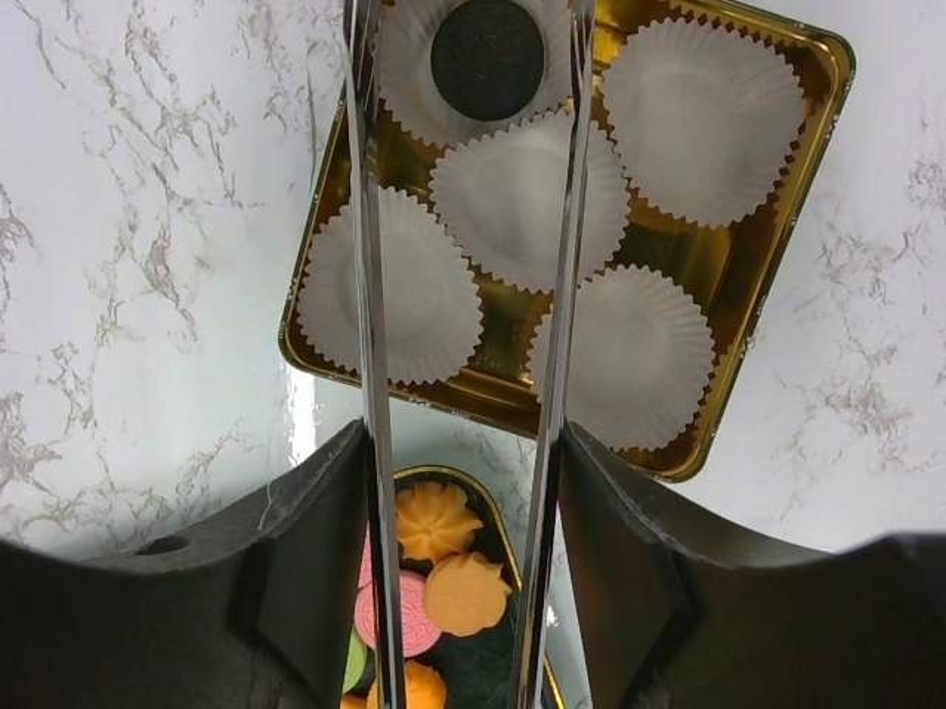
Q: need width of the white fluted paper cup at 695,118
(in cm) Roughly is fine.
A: 8 cm
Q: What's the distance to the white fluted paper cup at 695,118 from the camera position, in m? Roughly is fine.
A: 0.23 m
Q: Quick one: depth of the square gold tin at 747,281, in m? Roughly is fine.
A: 0.22 m
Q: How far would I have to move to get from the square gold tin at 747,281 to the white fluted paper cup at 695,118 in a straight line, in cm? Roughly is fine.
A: 7 cm
